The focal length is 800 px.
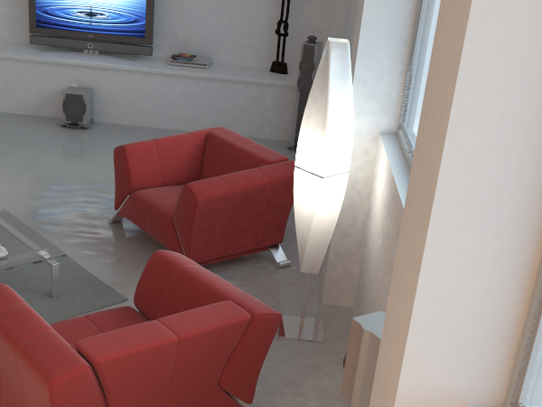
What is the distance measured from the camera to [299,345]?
15.7 feet

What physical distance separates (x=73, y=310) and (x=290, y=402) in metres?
1.53

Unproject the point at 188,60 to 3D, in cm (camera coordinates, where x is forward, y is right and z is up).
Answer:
(882, -91, 156)

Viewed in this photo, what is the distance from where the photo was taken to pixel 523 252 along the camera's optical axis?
82.6 inches

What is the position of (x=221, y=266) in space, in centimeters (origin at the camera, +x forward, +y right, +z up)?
(570, -35, -45)

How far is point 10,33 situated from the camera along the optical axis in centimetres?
906

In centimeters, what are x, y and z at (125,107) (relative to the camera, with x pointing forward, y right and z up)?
(869, -158, 104)

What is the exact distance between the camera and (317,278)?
18.6 feet

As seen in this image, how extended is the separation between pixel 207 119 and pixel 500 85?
272 inches

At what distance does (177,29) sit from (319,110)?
4.97 metres

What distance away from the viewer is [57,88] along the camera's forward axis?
28.4 feet

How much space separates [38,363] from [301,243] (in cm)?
200

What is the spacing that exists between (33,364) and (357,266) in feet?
8.43

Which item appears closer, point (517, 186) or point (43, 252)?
point (517, 186)

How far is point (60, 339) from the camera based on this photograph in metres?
3.26

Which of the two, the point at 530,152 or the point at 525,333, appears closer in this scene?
the point at 530,152

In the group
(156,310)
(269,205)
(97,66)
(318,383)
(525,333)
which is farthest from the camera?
(97,66)

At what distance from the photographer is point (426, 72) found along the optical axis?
4233 mm

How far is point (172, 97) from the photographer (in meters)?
8.63

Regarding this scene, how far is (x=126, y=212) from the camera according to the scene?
19.4ft

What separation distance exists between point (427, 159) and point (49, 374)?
1.73 metres

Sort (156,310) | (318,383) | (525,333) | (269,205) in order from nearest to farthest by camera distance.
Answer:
(525,333)
(156,310)
(318,383)
(269,205)

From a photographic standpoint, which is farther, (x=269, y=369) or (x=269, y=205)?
(x=269, y=205)
